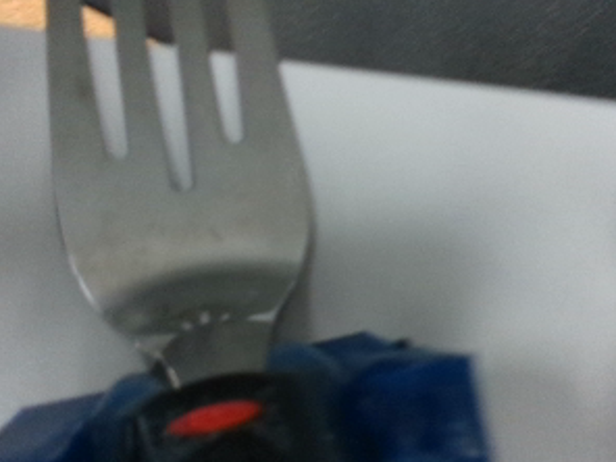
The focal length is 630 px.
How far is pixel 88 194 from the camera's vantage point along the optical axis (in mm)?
109

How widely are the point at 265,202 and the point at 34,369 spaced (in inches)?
1.79

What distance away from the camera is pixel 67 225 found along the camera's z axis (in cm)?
10.6

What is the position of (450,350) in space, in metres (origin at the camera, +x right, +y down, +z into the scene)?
(0.024, 0.020, 0.109)

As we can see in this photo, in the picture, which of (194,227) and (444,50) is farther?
(444,50)

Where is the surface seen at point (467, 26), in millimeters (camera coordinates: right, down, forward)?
(74, -96, 298)

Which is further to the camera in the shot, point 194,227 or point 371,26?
point 371,26

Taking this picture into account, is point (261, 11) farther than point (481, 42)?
No

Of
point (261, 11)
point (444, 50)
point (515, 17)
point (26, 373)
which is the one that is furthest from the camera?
point (444, 50)

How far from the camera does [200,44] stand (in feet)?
0.403

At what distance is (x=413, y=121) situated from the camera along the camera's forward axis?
0.123 meters

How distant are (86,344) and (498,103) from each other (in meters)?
0.089

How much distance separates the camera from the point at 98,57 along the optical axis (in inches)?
4.72

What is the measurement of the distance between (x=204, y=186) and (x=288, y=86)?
2.7 cm

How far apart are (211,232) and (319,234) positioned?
19 mm

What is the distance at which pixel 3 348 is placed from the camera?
10.1cm

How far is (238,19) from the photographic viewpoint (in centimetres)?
12.6

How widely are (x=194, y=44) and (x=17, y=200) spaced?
0.043m

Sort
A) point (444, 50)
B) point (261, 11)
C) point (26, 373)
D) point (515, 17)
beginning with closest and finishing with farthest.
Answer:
point (26, 373)
point (261, 11)
point (515, 17)
point (444, 50)

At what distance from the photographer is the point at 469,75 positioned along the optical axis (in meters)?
0.319

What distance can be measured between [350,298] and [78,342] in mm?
45

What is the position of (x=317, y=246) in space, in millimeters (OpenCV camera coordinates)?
(2, 3, 111)

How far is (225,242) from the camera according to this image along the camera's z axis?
0.107 metres
